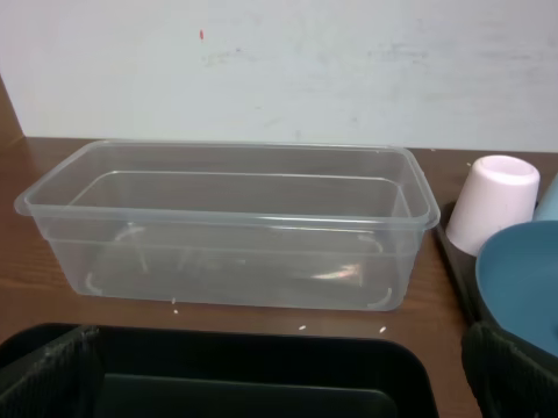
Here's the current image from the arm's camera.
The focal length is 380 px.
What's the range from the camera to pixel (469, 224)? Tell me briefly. I'd estimate 14.0 in.
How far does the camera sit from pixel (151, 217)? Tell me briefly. It's 10.4 in away.
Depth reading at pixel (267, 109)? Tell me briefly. Pixel (267, 109) sits about 22.1 in away.
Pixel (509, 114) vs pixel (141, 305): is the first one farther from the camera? Yes
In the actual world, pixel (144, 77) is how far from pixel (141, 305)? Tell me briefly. It's about 14.4 in.
